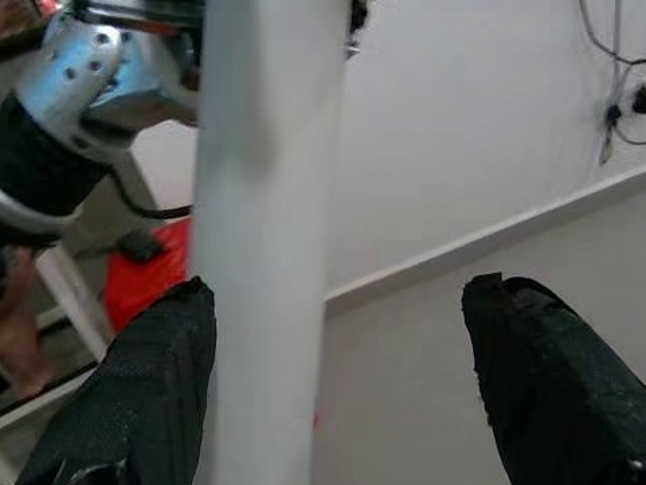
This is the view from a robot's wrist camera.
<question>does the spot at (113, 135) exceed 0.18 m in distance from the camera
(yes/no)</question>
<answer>yes</answer>
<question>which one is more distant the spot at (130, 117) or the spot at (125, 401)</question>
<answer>the spot at (130, 117)</answer>
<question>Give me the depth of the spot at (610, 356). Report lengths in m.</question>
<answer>0.073 m</answer>
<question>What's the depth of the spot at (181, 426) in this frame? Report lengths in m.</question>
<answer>0.076 m</answer>
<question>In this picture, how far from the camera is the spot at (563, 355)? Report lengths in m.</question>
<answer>0.073 m</answer>
